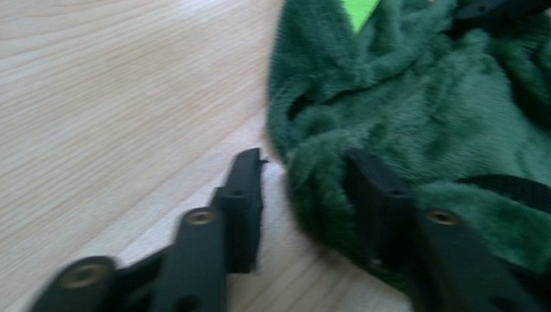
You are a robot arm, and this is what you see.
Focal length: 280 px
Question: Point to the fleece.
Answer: (x=422, y=111)

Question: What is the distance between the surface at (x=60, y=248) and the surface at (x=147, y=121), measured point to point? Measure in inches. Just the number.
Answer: 2.2

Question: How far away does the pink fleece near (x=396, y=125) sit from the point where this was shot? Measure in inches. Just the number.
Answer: not in this picture

